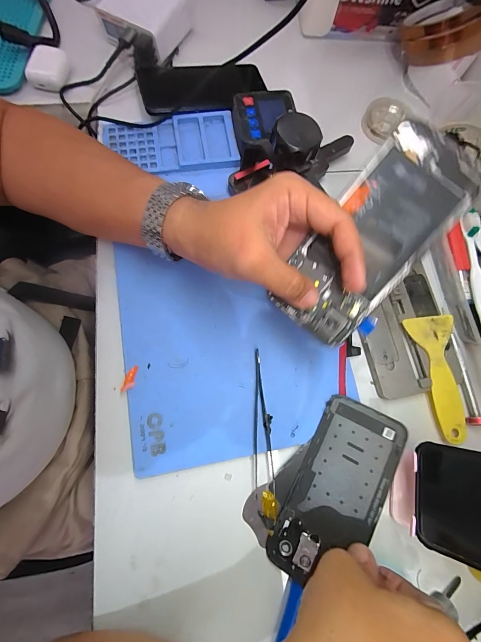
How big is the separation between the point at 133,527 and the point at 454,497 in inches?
10.36

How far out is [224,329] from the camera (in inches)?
11.43

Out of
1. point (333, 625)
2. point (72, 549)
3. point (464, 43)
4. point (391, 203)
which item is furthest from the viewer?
point (72, 549)

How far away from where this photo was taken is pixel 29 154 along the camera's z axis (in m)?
0.26

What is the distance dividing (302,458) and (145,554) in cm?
15.9

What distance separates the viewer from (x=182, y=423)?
26.9 cm

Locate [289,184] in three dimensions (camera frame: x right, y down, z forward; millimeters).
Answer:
(32, -90, 189)

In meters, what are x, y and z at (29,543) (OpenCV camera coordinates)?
(-0.256, 0.269, 0.349)

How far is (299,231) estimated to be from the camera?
221 mm

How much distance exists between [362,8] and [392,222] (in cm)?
37.8

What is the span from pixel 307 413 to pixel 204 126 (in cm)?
34.5

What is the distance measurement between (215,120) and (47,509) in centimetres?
51.8

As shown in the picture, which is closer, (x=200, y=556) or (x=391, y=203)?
(x=391, y=203)

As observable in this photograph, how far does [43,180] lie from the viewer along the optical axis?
0.859 ft

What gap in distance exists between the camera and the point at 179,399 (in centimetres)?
27.4

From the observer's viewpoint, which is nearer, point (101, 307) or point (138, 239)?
point (138, 239)

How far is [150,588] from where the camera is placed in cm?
24.1

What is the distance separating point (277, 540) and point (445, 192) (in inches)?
12.14

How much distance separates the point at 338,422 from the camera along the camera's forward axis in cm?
27.2

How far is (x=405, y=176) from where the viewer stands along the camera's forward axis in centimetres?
20.3

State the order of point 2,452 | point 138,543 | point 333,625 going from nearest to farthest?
1. point 333,625
2. point 138,543
3. point 2,452

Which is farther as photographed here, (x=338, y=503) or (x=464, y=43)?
(x=464, y=43)

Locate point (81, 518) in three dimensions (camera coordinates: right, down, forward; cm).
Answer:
(-22.1, 27.3, 39.9)
